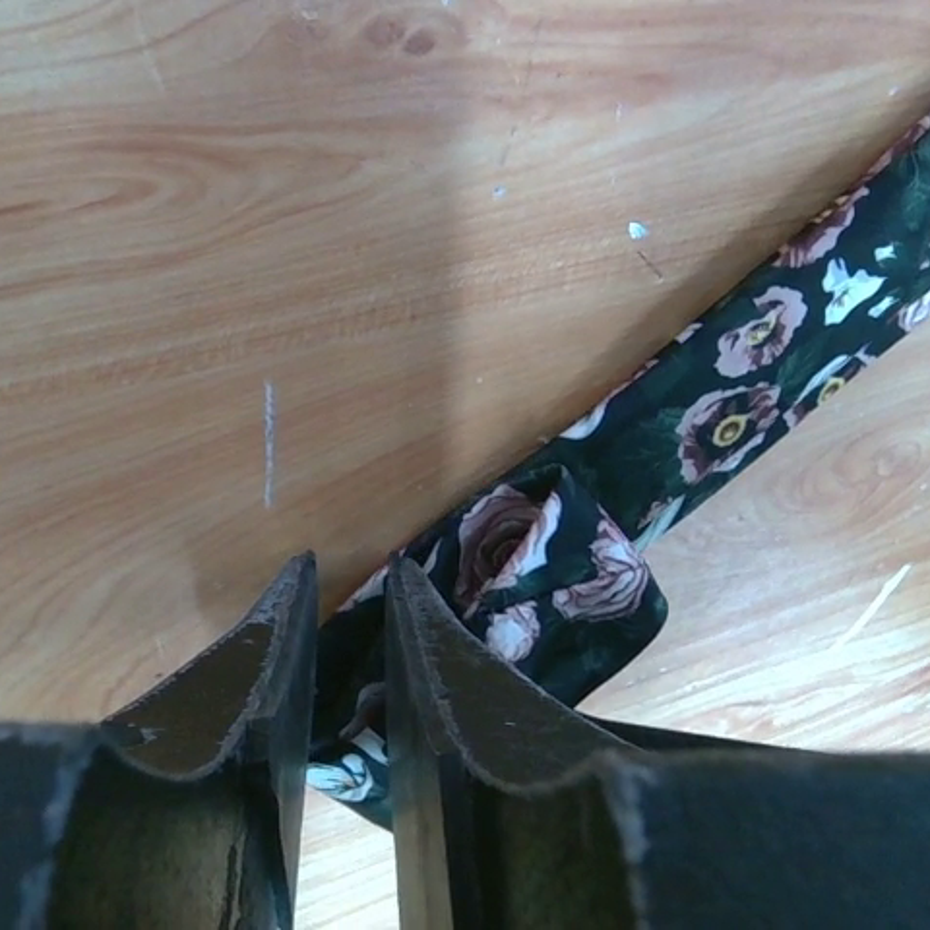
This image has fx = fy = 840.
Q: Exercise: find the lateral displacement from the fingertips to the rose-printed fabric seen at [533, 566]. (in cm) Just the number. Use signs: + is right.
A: 3.0
